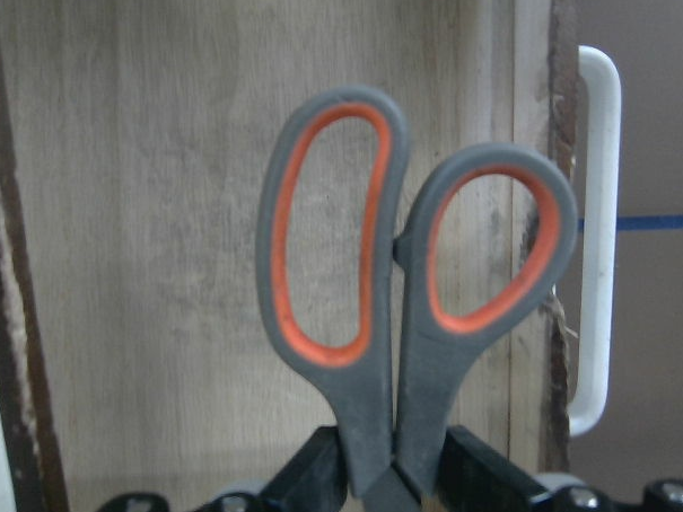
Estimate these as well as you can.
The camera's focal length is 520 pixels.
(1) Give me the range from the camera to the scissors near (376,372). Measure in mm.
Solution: 138 millimetres
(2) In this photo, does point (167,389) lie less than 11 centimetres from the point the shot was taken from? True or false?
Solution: False
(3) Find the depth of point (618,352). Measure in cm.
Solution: 37.6 centimetres
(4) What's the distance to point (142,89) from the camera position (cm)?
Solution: 23.1 centimetres
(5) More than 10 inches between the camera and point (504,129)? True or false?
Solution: False
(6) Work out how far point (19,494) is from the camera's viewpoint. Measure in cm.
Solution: 16.2 centimetres
